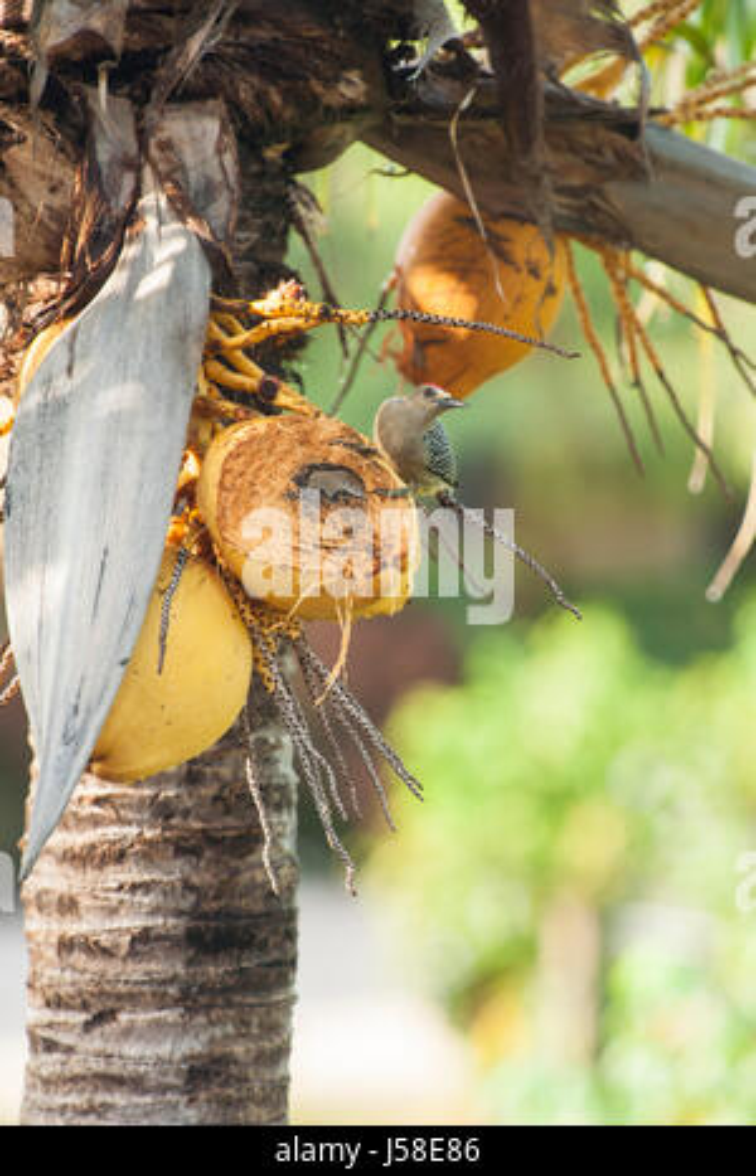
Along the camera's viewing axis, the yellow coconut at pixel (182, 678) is 204.9 centimeters out.
